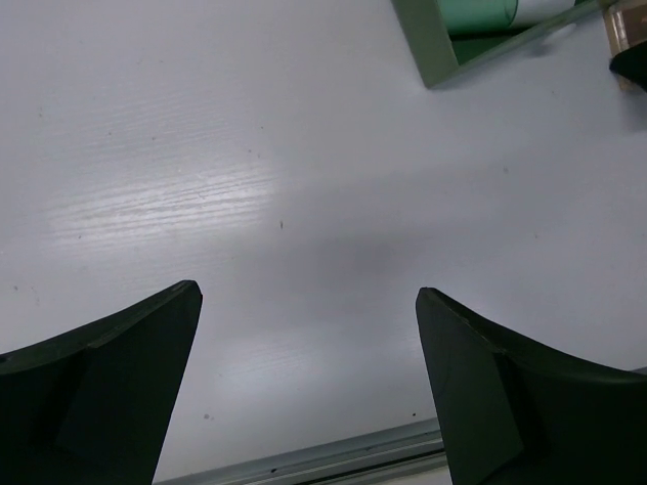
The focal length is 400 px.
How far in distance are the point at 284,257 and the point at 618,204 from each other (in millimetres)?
286

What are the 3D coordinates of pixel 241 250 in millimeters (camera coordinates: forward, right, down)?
(305, -62, 6)

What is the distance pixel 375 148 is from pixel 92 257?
226 millimetres

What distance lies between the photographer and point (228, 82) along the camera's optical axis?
11.57 inches

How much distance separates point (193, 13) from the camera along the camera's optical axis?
287 millimetres

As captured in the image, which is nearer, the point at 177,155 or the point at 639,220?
the point at 177,155

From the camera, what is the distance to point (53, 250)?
28.9 cm

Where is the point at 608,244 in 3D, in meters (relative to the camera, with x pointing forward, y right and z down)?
(0.341, 0.244, 0.001)

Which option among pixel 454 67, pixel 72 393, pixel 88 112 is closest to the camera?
pixel 72 393

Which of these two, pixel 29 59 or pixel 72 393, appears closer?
pixel 72 393

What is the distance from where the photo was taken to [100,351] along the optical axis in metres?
0.085

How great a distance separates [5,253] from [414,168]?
1.012 feet

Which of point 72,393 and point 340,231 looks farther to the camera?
point 340,231

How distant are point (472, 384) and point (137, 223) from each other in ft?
0.880

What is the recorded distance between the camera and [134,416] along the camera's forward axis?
0.100m

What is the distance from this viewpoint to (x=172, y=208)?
0.297 m

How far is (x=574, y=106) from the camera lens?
1.072 ft

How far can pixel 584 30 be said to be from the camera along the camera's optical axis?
322 mm

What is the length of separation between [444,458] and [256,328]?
19.8cm

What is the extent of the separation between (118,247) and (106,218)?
2.2cm

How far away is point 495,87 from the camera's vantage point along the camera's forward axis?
31.8 centimetres

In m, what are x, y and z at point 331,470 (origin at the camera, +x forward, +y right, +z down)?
(0.333, 0.006, 0.191)

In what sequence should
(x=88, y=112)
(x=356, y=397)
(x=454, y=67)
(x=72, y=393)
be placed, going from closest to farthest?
(x=72, y=393)
(x=454, y=67)
(x=88, y=112)
(x=356, y=397)
